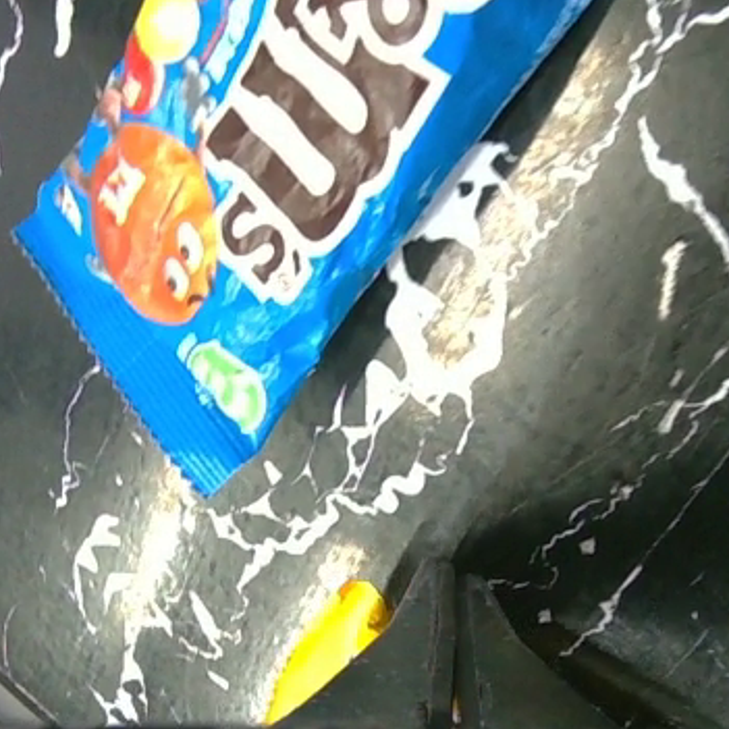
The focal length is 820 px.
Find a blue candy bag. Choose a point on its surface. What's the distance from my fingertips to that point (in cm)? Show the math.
Where the fingertips would meet: at (455, 586), depth ≈ 14.9 cm
Blue candy bag: at (283, 119), depth ≈ 11.3 cm
Forward = object depth − fingertip depth = 11.3 − 14.9 = -3.6 cm
Right of the fingertips ≈ -2.4 cm
Down from the fingertips ≈ -7.0 cm
Distance = √(forward² + right² + down²) = √((-3.6)² + (-2.4)² + (-7.0)²) = 8.2 cm
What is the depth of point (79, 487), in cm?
19.3
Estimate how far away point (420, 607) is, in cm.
11.7
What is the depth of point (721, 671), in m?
0.14
